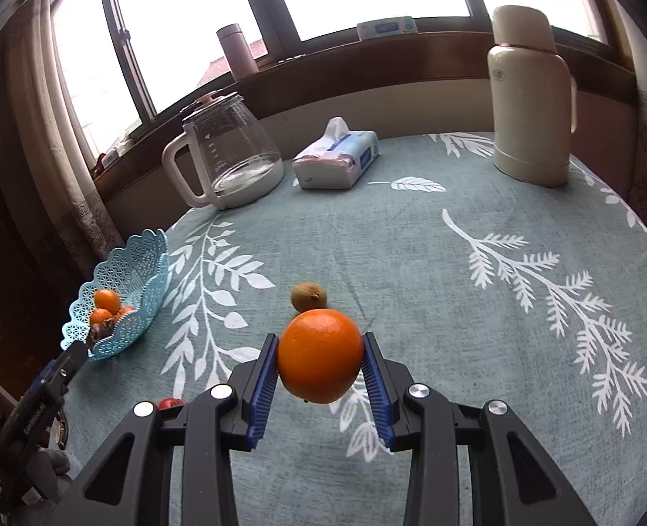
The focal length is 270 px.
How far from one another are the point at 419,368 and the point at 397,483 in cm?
7.6

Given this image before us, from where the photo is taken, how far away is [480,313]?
16.8 centimetres

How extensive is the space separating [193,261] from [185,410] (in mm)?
310

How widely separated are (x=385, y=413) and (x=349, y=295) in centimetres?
15.6

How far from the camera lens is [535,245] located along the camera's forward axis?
19.1 centimetres

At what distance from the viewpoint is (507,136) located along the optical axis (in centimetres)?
26.8

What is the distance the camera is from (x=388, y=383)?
0.260 feet

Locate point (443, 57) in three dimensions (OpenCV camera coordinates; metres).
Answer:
(0.254, -0.438, 0.401)

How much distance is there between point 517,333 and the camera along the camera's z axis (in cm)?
14.5

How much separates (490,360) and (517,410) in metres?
0.04

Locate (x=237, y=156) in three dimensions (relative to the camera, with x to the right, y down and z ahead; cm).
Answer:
(-14.7, -18.4, 41.8)

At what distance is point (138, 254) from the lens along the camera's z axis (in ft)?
1.12

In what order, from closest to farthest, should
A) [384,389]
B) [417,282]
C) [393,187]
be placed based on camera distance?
[384,389] → [417,282] → [393,187]

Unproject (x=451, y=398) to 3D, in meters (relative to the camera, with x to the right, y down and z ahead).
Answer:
(0.078, 0.080, 0.133)

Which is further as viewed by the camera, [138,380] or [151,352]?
[151,352]

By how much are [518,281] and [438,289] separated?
0.07m

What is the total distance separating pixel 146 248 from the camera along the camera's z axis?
0.34 metres

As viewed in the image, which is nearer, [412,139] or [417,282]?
[417,282]

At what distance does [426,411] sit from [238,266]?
0.27 meters

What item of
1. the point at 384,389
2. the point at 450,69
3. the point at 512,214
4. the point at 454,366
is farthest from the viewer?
the point at 450,69

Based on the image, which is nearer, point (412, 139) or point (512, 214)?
point (512, 214)

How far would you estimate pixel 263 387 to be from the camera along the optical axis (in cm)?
8.1

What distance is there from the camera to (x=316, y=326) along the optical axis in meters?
0.10
